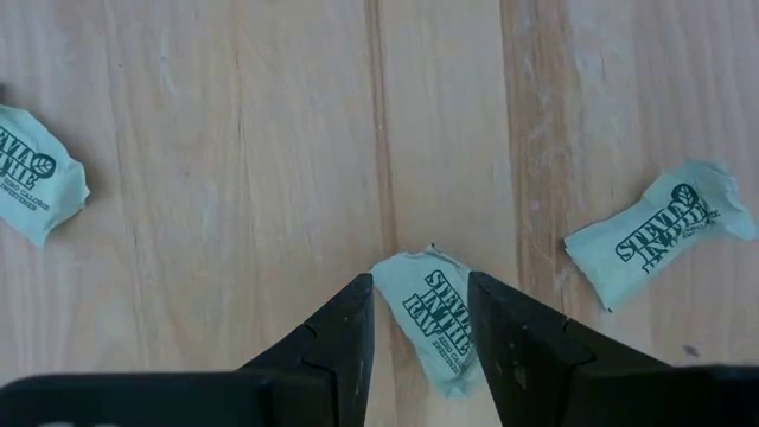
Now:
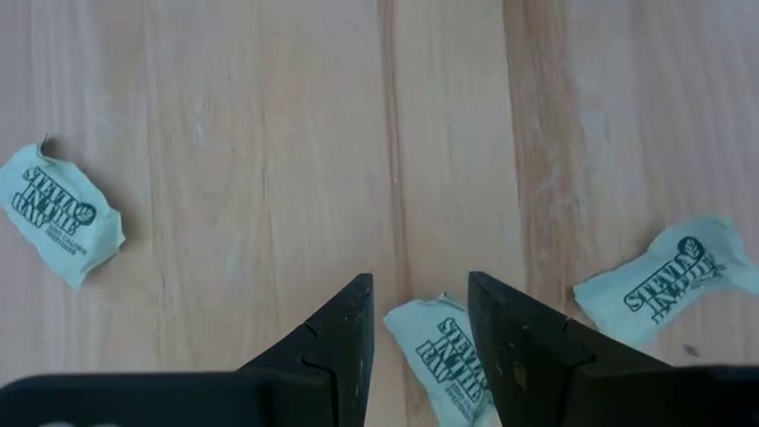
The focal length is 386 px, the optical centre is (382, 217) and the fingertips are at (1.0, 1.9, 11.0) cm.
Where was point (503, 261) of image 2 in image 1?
[493, 213]
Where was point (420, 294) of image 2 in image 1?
[406, 246]
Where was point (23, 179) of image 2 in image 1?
out of view
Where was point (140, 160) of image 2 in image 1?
[102, 107]
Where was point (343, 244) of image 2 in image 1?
[325, 197]
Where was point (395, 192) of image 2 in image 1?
[380, 141]
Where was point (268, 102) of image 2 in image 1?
[241, 42]
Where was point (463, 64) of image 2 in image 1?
out of view
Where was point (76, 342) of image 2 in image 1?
[44, 304]
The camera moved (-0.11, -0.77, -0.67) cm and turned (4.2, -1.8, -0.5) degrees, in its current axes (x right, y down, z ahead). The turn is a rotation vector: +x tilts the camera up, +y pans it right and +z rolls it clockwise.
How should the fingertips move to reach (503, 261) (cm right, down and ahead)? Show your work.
In image 1: (493, 213)
Lens distortion: small
Corrected for the turn = (493, 213) rotated by (-4.2, 1.8, 0.5) degrees = (506, 242)
Disparity in y = 242 - 261 = -19 px
Pixels from centre = 242 - 217 = 25 px
Depth = (focal length * move down - pixels from centre * move ahead) / disparity = (386 * (-0.77) - 25 * (-0.67)) / (-19) = (-297.22 - (-16.75)) / (-19) = -280.47 / (-19) = 14.8 cm
Right of the camera = (x - centre x) * depth / focal length = (503 - 382) * 14.8 / 386 = 4.6 cm
Down from the camera = (y - centre y) * depth / focal length = (261 - 217) * 14.8 / 386 = 1.7 cm
Offset = (right, down, depth) - fingertips = (4.6, 1.7, 14.8) - (1.0, 1.9, 11.0) = (3.6, -0.2, 3.8) cm
If I closed now, would that point be between the fingertips? no
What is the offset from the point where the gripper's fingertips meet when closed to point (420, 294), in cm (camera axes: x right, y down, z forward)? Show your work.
In image 1: (406, 246)
Lens distortion: small
Corrected for the turn = (406, 246) rotated by (-4.2, 1.8, 0.5) degrees = (418, 275)
Disparity in y = 275 - 294 = -19 px
Pixels from centre = 275 - 217 = 58 px
Depth = (focal length * move down - pixels from centre * move ahead) / disparity = (386 * (-0.77) - 58 * (-0.67)) / (-19) = (-297.22 - (-38.86)) / (-19) = -258.36 / (-19) = 13.6 cm
Right of the camera = (x - centre x) * depth / focal length = (420 - 382) * 13.6 / 386 = 1.3 cm
Down from the camera = (y - centre y) * depth / focal length = (294 - 217) * 13.6 / 386 = 2.7 cm
Offset = (right, down, depth) - fingertips = (1.3, 2.7, 13.6) - (1.0, 1.9, 11.0) = (0.3, 0.8, 2.6) cm
If I closed now, would that point be between the fingertips? no
